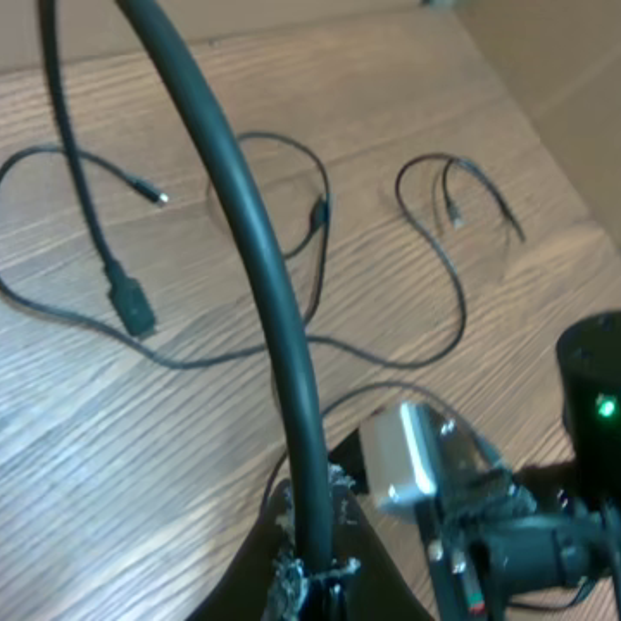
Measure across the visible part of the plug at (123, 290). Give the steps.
Real size ≈ 6.4 cm
Edge pixels: (110, 264), (146, 335)
Size in pixels = √((146 − 110)² + (335 − 264)²) = 80 px
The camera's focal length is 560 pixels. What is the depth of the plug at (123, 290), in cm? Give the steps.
Distance from the camera = focal length × real size / size in pixels = 560 × 6.4 / 80 = 44.8 cm
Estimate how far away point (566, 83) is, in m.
0.771
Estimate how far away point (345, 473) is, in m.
0.302
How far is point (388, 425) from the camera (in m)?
0.230
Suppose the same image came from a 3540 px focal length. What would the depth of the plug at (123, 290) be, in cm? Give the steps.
Distance from the camera = focal length × real size / size in pixels = 3540 × 6.4 / 80 = 283.2 cm
